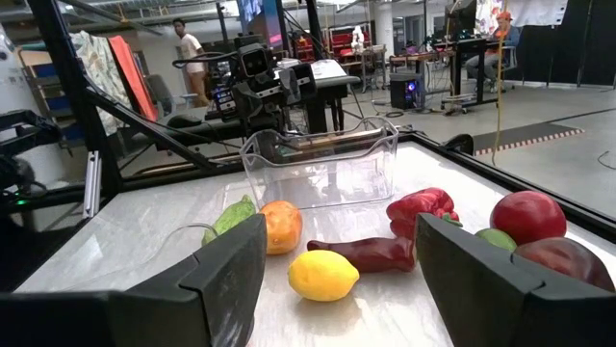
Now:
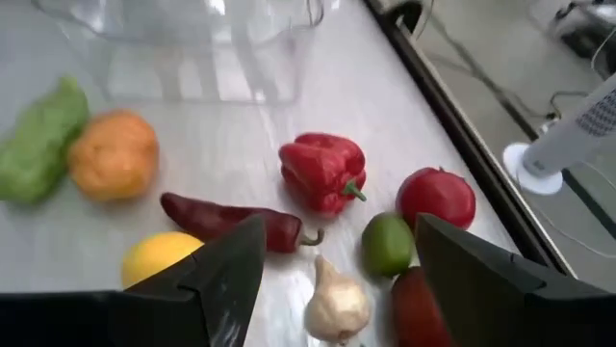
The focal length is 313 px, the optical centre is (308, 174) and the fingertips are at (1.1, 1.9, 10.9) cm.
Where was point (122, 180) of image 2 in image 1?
[285, 229]
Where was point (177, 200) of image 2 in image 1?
[319, 244]
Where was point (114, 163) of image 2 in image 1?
[280, 220]
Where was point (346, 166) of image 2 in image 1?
[439, 203]
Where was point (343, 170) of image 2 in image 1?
[437, 204]
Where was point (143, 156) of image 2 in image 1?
[295, 220]
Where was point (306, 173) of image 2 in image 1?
[410, 211]
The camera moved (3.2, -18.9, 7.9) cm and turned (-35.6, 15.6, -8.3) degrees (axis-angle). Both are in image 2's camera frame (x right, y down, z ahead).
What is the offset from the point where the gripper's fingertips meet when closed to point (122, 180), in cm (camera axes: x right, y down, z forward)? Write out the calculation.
Same point in image 1: (285, 229)
Lens distortion: small
With the camera's turn undone = (285, 229) rotated by (35.6, -15.6, 8.3) degrees = (192, 8)
Parallax in y = 8 - 180 = -172 px
Pixels from centre = 8 - 174 = -166 px
Depth = (focal length * move down - pixels from centre * move ahead) / parallax = (313 * (-18.9) - (-166) * 7.9) / (-172) = (-5915.7 - (-1311.4)) / (-172) = -4604.3 / (-172) = 26.8 cm
Right of the camera ≈ -16.1 cm
Down from the camera ≈ 0.5 cm
From the fingertips = (right, down, depth) - fingertips = (-16.1, 0.5, 26.8) - (1.1, 1.9, 10.9) = (-17.2, -1.4, 15.9) cm
Would the fingertips close on that exact spot? no
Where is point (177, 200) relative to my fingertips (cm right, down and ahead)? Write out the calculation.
Same point in image 1: (319, 244)
Lens distortion: small
With the camera's turn undone = (319, 244) rotated by (35.6, -15.6, 8.3) degrees = (232, 34)
Parallax in y = 34 - 200 = -166 px
Pixels from centre = 34 - 174 = -140 px
Depth = (focal length * move down - pixels from centre * move ahead) / parallax = (313 * (-18.9) - (-140) * 7.9) / (-166) = (-5915.7 - (-1106)) / (-166) = -4809.7 / (-166) = 29.0 cm
Right of the camera ≈ -12.3 cm
Down from the camera ≈ 2.4 cm
From the fingertips = (right, down, depth) - fingertips = (-12.3, 2.4, 29.0) - (1.1, 1.9, 10.9) = (-13.4, 0.5, 18.1) cm
Would the fingertips close on that exact spot? no
